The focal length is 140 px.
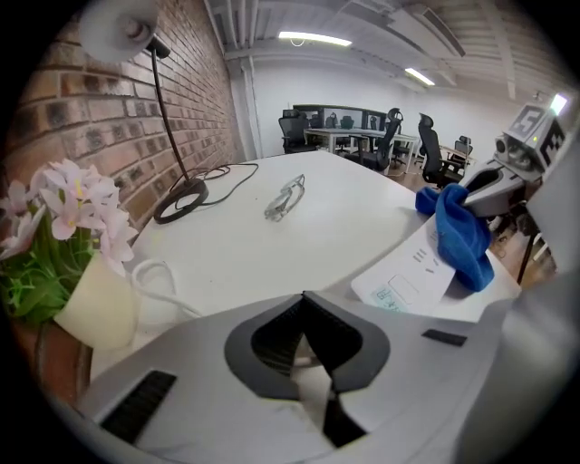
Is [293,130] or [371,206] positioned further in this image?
[293,130]

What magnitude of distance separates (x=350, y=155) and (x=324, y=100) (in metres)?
2.41

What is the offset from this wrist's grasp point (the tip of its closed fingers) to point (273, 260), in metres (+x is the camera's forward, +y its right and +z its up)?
(0.034, -0.039, 0.016)

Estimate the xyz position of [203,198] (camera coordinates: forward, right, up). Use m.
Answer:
(0.268, -0.223, 0.063)

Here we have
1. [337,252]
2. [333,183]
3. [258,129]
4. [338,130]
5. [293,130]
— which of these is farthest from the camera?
[258,129]

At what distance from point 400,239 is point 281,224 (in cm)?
16.0

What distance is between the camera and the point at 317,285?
118 millimetres

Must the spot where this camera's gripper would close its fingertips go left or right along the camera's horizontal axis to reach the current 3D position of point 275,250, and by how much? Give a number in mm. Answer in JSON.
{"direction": "left", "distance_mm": 37}

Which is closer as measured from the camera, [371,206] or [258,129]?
[371,206]

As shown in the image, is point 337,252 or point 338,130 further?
point 338,130

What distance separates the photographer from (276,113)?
269.1cm

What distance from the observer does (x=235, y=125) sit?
2.14 meters

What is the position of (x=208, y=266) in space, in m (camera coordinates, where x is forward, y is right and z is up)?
(0.138, -0.108, -0.048)

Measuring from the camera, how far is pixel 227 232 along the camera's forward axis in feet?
0.60

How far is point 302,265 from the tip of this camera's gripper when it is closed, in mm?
30

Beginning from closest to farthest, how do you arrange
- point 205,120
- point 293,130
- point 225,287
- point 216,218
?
point 225,287, point 216,218, point 205,120, point 293,130

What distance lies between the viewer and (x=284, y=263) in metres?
0.14

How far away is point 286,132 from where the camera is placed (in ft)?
7.69

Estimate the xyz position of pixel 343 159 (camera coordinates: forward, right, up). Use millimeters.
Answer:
(451, 151, 240)

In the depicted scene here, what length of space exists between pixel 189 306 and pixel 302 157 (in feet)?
1.73

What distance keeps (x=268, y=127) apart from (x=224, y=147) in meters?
2.28

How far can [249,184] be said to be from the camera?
0.31 metres

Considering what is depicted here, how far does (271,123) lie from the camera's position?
278.8cm

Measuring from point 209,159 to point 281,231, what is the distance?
0.92 metres

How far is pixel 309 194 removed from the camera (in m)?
0.25

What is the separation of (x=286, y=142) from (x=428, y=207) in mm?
2712

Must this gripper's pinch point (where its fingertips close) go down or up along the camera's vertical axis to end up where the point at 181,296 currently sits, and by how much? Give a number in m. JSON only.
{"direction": "down", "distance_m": 0.022}
